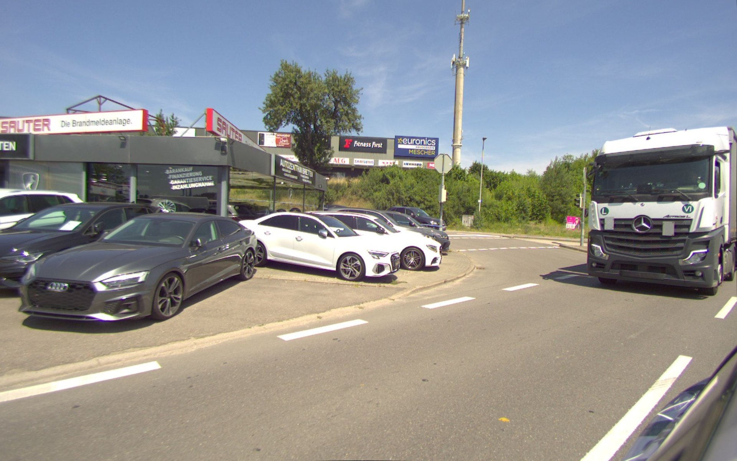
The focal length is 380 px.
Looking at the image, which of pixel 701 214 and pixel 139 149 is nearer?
pixel 701 214

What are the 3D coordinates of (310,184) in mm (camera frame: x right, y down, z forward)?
(-2440, -1836, 17473)

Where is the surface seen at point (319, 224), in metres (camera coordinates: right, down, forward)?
(-1.10, -0.04, 9.46)

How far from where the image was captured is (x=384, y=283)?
8779 millimetres

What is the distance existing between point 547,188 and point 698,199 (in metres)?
45.1

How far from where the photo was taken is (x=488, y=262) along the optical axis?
1487 cm

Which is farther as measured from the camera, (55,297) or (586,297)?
(586,297)

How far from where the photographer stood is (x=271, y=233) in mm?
9550

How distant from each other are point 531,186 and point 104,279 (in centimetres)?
4414

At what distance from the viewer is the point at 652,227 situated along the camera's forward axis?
8.68 metres

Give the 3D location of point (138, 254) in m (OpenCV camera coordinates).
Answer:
(-3.18, 0.38, 5.40)

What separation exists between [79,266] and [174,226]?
319 centimetres

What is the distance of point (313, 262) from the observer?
30.1ft

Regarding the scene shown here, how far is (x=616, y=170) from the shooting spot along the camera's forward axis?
1065cm

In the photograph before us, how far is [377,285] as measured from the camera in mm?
8581

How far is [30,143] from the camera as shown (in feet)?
37.3

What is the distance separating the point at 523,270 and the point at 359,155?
4848 centimetres

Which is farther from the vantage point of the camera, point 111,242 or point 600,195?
point 600,195

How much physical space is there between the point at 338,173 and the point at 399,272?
49876 millimetres

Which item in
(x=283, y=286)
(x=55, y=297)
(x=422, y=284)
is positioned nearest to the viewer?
(x=55, y=297)

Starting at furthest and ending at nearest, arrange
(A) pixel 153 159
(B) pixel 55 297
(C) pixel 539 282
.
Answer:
(A) pixel 153 159
(C) pixel 539 282
(B) pixel 55 297

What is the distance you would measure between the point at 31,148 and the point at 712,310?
56.5 feet

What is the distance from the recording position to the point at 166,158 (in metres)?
10.8
